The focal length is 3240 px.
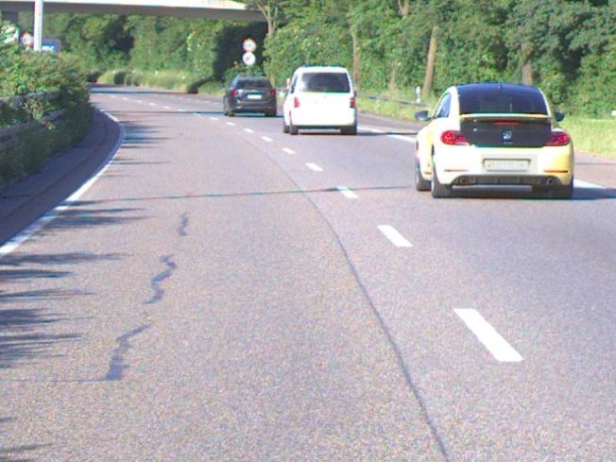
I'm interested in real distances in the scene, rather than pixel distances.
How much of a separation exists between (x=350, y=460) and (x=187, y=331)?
658cm

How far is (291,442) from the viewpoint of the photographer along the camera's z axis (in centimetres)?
1366

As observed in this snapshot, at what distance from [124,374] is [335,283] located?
757cm

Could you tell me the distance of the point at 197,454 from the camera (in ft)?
43.2

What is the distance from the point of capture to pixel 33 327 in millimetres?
19496

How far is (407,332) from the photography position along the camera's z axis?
64.5 feet

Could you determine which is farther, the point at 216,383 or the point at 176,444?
the point at 216,383

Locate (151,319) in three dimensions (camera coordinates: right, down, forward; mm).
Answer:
(-982, 553, 20360)

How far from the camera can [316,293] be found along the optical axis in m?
22.9

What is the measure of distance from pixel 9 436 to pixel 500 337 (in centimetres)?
581

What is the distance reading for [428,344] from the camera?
18885 mm

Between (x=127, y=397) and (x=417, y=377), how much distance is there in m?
1.91

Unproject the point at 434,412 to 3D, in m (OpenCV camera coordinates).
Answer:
(0.58, 0.83, 14.97)

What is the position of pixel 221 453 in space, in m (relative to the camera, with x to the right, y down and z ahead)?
(-0.35, 0.90, 13.21)

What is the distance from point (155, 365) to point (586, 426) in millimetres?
3524

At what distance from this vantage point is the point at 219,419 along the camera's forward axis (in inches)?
572

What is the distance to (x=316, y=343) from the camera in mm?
18888

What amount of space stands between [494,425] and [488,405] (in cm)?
82

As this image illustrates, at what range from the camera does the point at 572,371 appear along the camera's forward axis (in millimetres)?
17088
